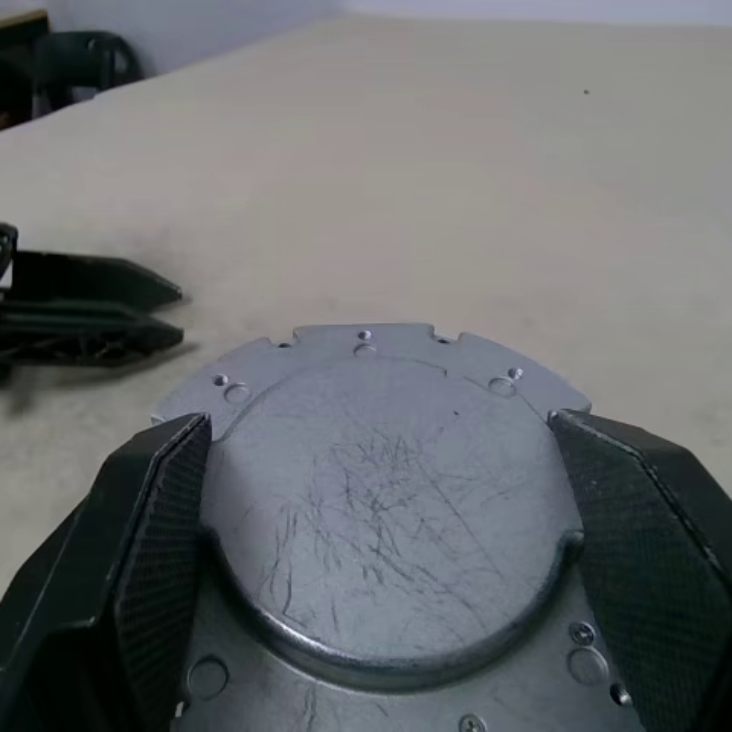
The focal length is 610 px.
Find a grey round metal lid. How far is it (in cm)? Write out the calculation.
Location: (392, 510)
Edges: (203, 497), (571, 497)
Span in the image = 571 - 203 = 368 px
Real span ≈ 5.8 cm
Distance from the camera = focal length · real span / span in the image = 610 · 5.8 / 368 = 9.6 cm
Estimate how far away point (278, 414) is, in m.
0.109
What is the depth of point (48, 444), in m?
0.224
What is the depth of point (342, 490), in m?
0.096
